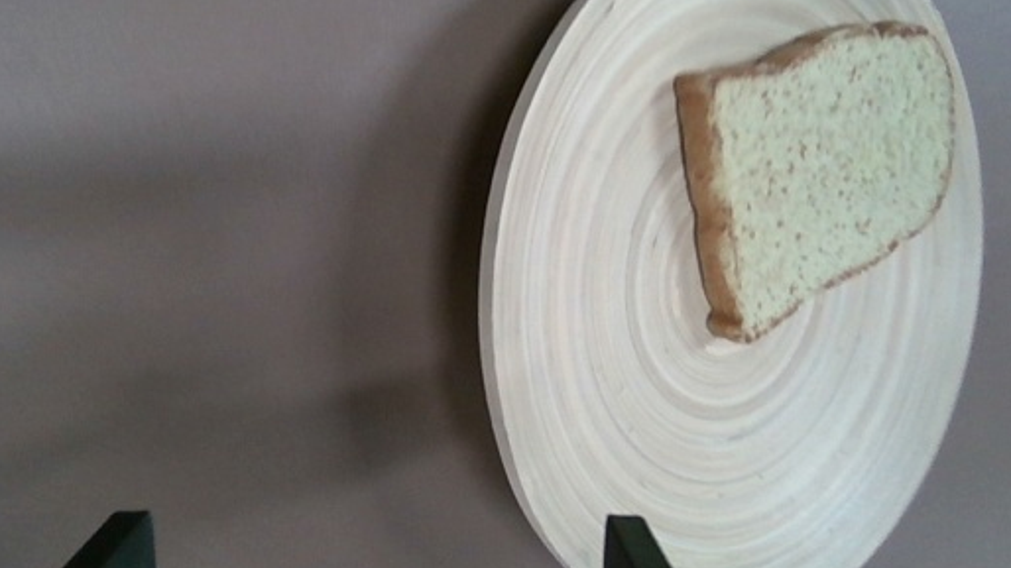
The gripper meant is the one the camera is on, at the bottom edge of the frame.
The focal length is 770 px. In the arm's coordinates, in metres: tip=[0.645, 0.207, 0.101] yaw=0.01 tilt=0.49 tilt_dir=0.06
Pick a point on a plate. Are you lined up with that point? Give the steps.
Plate: at (772, 458)
Where the gripper would land: (258, 448)
Offset right in the picture ≈ 0.243 m
Offset up in the picture ≈ -0.042 m
Picture right, in the arm's axes = (cos(yaw), sin(yaw)) = (cos(0.01), sin(0.01)) = (1.000, 0.010)
Picture up, in the arm's axes = (-sin(yaw), cos(yaw)) = (-0.010, 1.000)
Move = offset right · picture right + offset up · picture up = 0.243 · (1.000, 0.010) + (-0.042) · (-0.010, 1.000) = (0.243, -0.040) m
New position = tip + move = (0.645, 0.207) + (0.243, -0.040) = (0.888, 0.167) m
Distance to move = √(0.243² + (-0.040)²) = 0.246 m
Lined up (within 0.02 m)? 0.246 ≥ 0.02, so no
